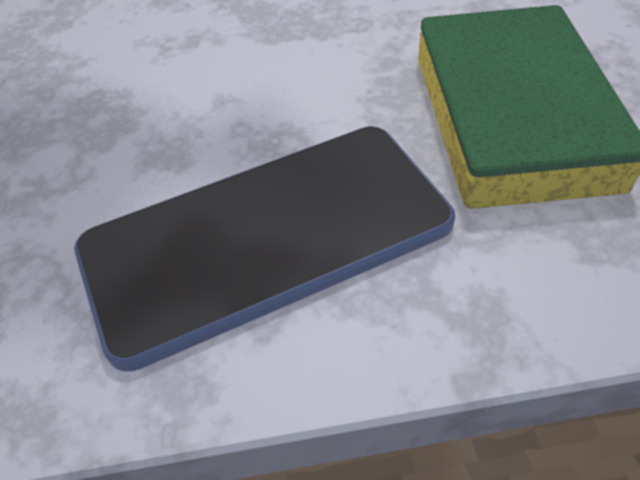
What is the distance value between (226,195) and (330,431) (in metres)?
0.11

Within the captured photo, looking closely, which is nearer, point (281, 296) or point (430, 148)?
point (281, 296)

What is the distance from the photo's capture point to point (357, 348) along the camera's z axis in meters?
0.22

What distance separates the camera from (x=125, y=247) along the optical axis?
243 mm

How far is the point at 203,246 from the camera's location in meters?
0.24

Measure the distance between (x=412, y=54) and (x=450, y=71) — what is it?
5.9 cm

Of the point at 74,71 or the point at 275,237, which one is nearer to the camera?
the point at 275,237

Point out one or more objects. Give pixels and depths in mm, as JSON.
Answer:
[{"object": "phone", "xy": [254, 244], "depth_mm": 240}]

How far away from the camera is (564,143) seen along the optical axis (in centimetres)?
24.2

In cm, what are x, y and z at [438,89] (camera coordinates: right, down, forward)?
(5.5, -7.0, 28.1)

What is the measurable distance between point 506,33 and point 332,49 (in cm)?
9.4

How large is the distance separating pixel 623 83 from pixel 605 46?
0.106ft

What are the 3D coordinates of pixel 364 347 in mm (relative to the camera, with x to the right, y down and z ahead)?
(16, 39, 218)

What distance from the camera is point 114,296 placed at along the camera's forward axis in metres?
0.23

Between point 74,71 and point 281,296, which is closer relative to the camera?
point 281,296

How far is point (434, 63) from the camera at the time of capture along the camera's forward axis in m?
0.28

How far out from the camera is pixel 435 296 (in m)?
0.23

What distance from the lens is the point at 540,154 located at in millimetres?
239
